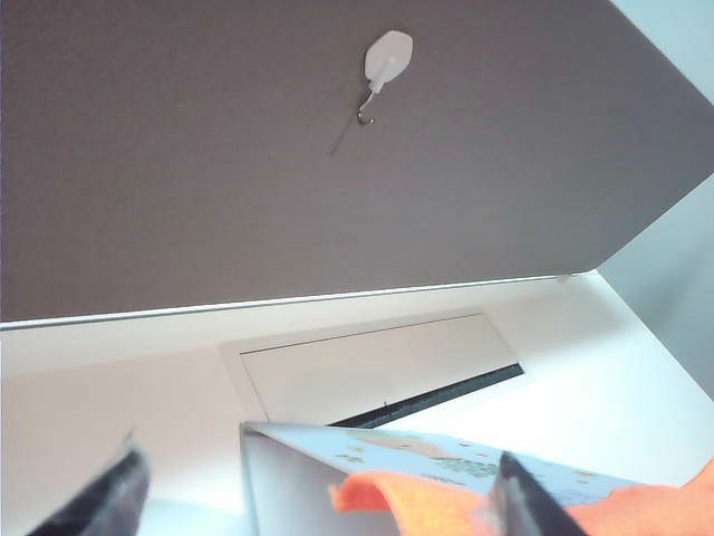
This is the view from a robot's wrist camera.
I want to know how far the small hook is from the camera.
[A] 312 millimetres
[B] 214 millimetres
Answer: A
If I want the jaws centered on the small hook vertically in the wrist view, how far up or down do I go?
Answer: 8 millimetres up.
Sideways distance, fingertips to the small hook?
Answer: 5 millimetres to the right.
